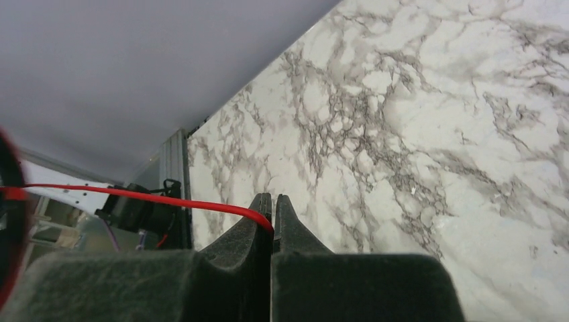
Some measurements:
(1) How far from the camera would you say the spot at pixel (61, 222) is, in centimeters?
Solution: That's 96.3 centimeters.
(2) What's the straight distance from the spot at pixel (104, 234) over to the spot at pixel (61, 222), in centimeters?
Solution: About 24.9 centimeters apart.
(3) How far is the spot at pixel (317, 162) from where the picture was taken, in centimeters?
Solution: Approximately 48.1 centimeters.
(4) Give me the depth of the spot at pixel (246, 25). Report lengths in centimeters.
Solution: About 67.6 centimeters.
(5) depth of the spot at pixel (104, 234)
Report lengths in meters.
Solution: It's about 0.845 meters away.
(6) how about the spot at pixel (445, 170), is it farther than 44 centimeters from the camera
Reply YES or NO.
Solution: NO
